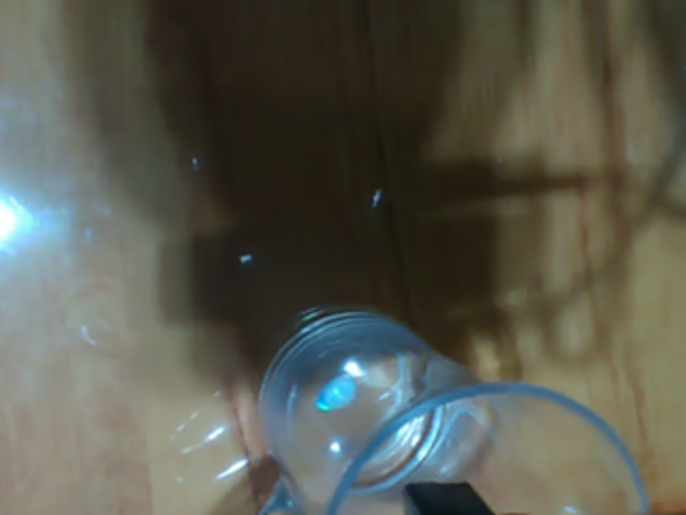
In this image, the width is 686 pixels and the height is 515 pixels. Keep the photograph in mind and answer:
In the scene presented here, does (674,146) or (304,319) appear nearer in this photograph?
(304,319)

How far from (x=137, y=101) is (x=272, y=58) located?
51 mm

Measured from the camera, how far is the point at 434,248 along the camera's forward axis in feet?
1.235

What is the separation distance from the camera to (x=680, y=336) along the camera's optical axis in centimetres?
41.3

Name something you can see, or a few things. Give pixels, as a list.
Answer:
- mug (377, 417)

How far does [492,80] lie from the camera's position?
0.372 m

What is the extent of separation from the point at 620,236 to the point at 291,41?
155 millimetres

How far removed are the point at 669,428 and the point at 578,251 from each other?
0.090 m

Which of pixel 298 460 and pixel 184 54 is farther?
pixel 298 460

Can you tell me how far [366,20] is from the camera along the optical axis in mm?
356

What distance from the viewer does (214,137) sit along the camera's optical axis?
347mm

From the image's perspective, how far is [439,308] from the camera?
1.249 ft

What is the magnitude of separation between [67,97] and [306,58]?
86 mm

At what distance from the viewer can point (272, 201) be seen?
0.356 meters

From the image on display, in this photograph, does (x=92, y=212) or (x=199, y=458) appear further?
(x=199, y=458)

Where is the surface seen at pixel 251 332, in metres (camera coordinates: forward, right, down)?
(0.361, -0.035, 0.028)

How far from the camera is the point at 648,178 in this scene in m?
0.397

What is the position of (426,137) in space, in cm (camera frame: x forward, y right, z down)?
(36.9, 3.1, -4.5)
